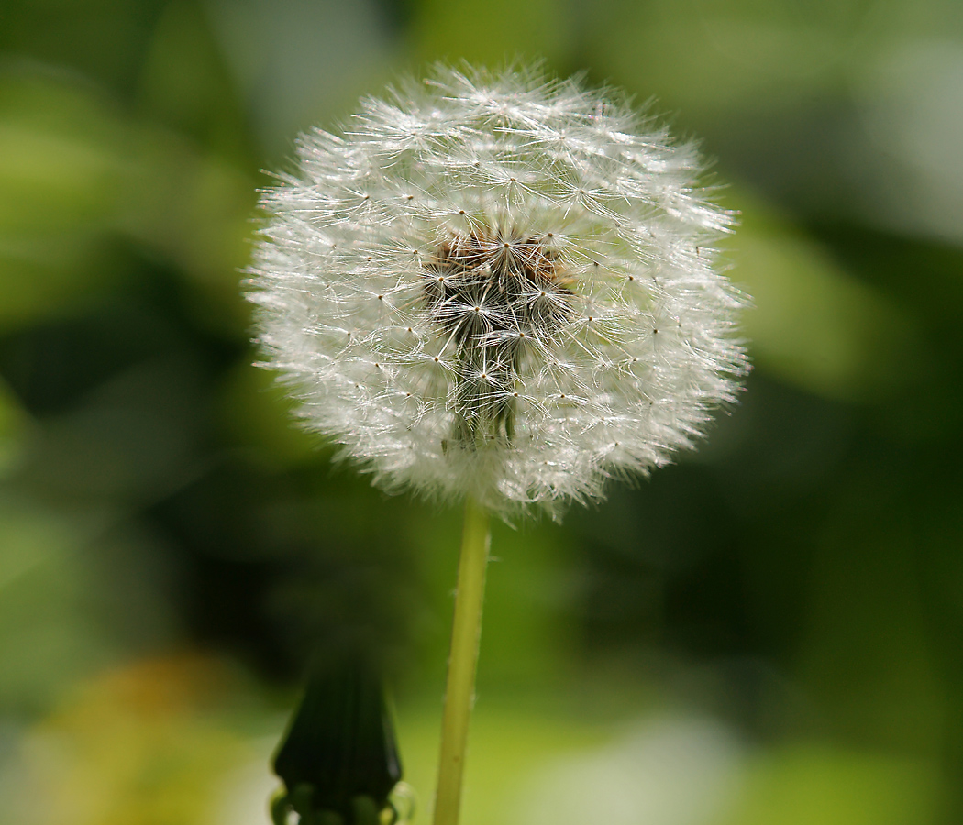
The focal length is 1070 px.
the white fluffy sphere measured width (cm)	4.3
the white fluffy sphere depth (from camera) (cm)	9.1
